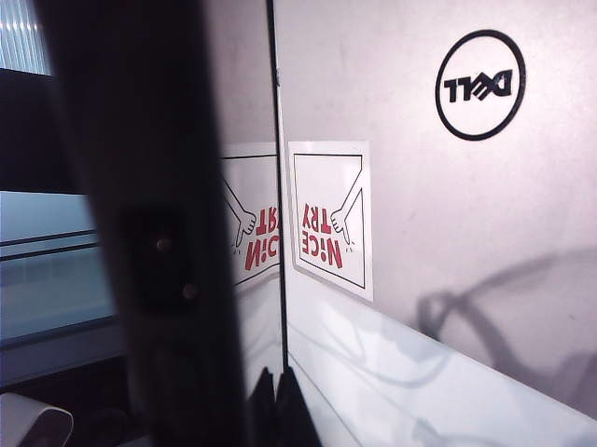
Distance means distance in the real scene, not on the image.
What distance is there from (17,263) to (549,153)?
3.643 meters

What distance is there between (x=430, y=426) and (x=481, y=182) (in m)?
0.153

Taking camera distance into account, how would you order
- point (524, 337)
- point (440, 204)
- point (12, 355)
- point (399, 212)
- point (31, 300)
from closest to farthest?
point (524, 337) → point (440, 204) → point (399, 212) → point (12, 355) → point (31, 300)

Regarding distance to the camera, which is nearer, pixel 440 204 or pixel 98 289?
pixel 440 204

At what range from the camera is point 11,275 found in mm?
2998

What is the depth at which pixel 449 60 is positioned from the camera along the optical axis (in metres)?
0.171

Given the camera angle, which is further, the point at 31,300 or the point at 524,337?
the point at 31,300

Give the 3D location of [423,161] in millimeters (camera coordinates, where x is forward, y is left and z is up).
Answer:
(191, -54, 27)

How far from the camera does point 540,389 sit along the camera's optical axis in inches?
6.22

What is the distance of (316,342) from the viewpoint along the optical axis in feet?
1.143

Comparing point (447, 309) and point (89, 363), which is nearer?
point (447, 309)

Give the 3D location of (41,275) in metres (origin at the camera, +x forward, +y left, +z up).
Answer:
(3.064, 1.887, -0.382)

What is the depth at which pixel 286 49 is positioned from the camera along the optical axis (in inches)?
11.03

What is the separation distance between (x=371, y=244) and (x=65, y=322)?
3207 mm

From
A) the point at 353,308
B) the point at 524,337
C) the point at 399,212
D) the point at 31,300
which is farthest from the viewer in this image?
the point at 31,300

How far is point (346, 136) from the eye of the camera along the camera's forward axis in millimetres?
238

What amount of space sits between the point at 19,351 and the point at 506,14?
3298mm

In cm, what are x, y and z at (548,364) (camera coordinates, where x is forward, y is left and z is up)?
(15.4, -8.8, -5.2)

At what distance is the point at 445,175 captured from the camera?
181mm

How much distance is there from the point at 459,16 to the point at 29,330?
10.921 feet

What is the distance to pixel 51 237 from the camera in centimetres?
312.8

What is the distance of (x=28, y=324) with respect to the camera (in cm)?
282.2

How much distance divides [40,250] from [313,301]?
133.19 inches
